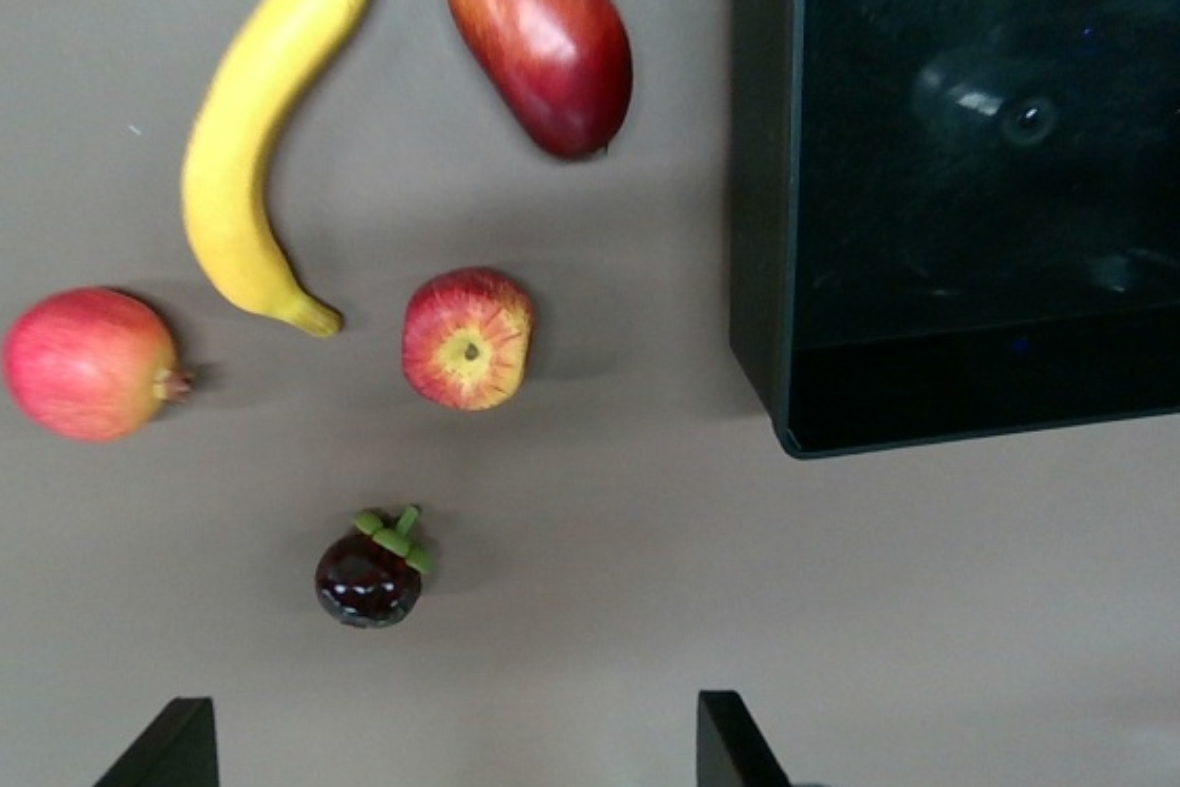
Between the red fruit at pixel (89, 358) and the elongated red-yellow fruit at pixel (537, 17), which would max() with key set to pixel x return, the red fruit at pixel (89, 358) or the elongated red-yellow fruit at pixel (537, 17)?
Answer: The elongated red-yellow fruit.
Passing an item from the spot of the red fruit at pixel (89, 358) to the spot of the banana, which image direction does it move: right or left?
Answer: Right.
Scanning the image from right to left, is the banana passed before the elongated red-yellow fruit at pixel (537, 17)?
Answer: No.
